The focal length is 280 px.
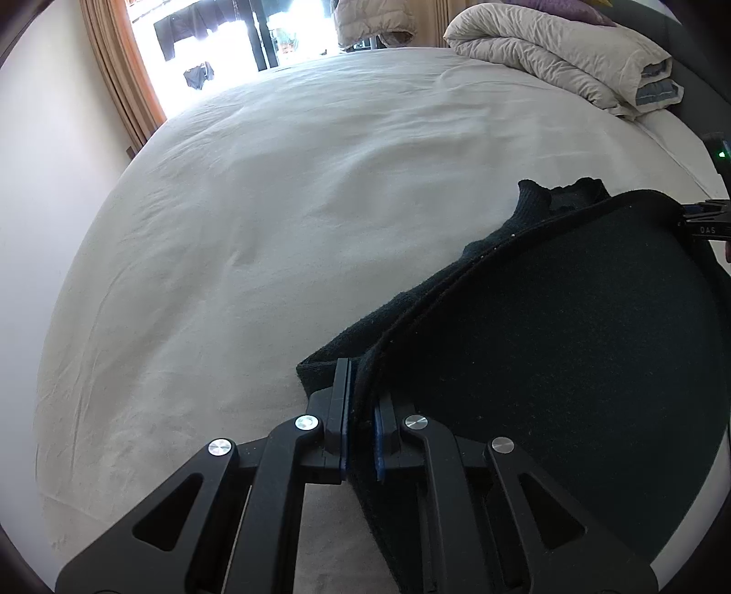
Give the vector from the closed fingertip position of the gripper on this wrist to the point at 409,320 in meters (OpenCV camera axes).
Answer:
(0.025, -0.023, 0.004)

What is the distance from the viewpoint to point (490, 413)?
4.70 inches

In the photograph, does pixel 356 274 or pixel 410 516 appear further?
pixel 356 274

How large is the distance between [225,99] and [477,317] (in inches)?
35.57

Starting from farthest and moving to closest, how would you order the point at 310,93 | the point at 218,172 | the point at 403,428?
1. the point at 310,93
2. the point at 218,172
3. the point at 403,428

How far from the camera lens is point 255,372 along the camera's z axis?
15.3 cm

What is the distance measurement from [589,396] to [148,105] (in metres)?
2.462

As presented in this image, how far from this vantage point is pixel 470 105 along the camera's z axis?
383mm

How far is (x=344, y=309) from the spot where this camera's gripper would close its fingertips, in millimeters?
51

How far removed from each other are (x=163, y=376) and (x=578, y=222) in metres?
0.344

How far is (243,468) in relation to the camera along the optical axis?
0.213 feet

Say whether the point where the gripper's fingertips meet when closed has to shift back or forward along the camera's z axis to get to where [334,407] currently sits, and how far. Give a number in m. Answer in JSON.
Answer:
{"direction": "back", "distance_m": 0.041}

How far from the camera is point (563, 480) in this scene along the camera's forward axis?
8.9 cm

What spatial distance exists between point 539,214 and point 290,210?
214mm

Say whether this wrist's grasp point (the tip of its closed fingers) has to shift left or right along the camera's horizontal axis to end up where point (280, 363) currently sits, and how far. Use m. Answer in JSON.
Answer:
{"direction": "left", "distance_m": 0.044}

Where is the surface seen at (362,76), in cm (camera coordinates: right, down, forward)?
(1.2, -54.9, 55.9)

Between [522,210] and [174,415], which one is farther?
[522,210]

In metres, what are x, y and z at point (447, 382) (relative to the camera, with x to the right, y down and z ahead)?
(0.045, 0.043, 0.132)

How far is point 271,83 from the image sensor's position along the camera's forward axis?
0.661 meters

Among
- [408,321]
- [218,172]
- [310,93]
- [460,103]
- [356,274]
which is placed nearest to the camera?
[408,321]

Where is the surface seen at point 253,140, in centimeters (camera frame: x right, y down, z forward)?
(-15.5, -23.2, 36.0)

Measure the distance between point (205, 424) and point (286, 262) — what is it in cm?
12.4

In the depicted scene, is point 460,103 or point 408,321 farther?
point 460,103

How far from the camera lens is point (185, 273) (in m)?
0.208

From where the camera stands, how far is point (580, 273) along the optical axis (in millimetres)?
159

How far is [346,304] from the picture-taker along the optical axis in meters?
0.176

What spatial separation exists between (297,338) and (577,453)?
0.563 ft
